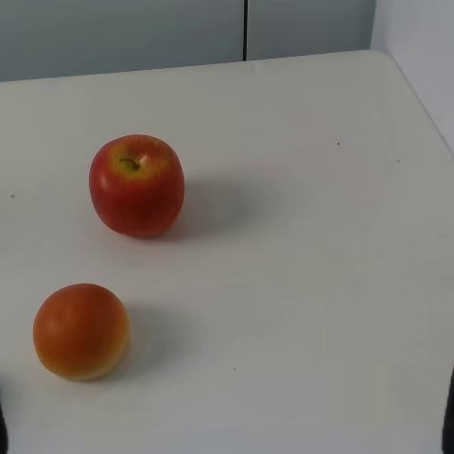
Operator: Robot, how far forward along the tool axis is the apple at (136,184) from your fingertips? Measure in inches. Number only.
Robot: 12.9
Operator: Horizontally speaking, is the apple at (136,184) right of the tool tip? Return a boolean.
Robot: false
